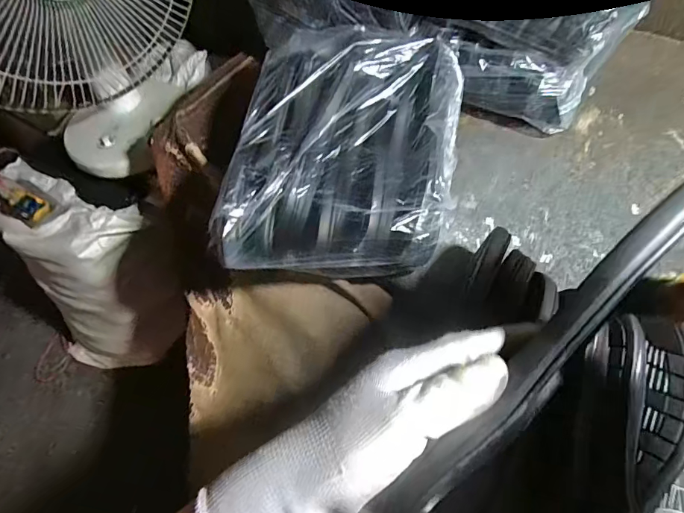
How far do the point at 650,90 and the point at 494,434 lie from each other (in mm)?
638

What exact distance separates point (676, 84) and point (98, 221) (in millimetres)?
916

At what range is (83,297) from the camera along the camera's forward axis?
2.513 ft

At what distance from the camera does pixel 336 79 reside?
47.0 centimetres

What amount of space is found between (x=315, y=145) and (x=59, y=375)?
0.940 meters

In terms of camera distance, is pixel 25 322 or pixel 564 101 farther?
pixel 25 322

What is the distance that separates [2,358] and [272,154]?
107.2cm

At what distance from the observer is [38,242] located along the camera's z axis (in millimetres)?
711

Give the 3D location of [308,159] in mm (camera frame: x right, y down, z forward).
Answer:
(-33, -97, 429)

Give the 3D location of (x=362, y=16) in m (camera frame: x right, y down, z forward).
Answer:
(0.026, -0.303, 0.534)

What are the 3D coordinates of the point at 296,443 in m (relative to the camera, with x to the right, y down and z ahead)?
(-0.022, 0.094, 0.215)

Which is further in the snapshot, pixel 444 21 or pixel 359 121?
pixel 444 21

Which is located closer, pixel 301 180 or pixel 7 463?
pixel 301 180

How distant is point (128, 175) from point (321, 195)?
1.566 ft

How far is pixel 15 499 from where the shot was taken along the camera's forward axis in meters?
0.913

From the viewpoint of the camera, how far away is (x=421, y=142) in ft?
1.431

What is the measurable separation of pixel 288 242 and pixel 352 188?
84 mm

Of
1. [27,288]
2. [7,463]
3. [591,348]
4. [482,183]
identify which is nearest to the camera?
[591,348]

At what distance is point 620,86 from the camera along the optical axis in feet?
1.974

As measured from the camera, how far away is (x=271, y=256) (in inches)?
16.79

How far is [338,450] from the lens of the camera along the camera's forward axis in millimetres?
200

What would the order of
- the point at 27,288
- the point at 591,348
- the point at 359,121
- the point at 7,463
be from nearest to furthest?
the point at 591,348
the point at 359,121
the point at 7,463
the point at 27,288

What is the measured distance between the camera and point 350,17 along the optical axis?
1.771 feet
